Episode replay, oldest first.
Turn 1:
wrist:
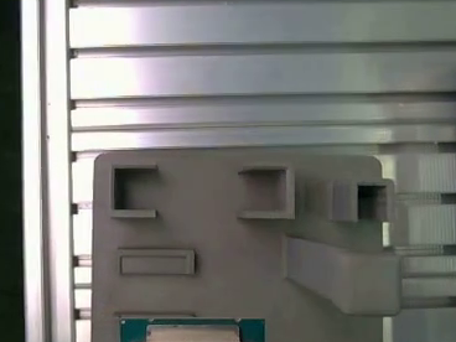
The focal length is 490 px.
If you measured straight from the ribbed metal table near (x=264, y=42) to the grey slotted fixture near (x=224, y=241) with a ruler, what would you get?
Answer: Approx. 6.1 inches
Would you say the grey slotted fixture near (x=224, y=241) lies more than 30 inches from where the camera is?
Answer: No
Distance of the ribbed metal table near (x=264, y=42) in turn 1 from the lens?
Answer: Approx. 15.4 inches
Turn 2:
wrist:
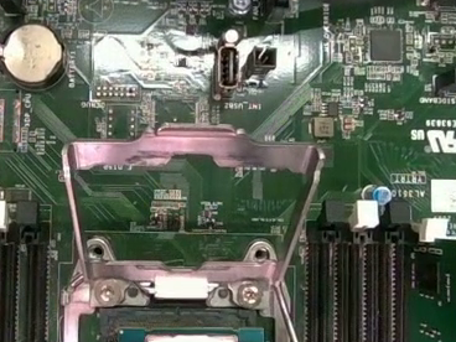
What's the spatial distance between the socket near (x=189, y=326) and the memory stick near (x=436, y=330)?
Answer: Approx. 3.0 inches
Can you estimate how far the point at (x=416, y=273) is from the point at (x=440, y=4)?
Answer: Approx. 3.8 inches
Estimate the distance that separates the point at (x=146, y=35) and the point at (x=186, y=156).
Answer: Approx. 1.8 inches
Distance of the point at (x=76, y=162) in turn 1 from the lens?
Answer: Approx. 14.4 inches
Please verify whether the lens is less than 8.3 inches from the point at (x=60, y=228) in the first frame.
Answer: No
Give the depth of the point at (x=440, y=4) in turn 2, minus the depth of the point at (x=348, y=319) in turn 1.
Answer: -7.6 inches
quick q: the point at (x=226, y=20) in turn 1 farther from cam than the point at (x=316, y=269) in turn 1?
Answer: Yes
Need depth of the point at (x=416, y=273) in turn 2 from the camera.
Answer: Approx. 6.6 inches
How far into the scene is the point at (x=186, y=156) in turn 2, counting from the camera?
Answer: Approx. 6.7 inches
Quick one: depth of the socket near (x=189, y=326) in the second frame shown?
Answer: Approx. 6.1 inches
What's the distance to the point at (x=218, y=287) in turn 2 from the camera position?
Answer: Approx. 6.4 inches
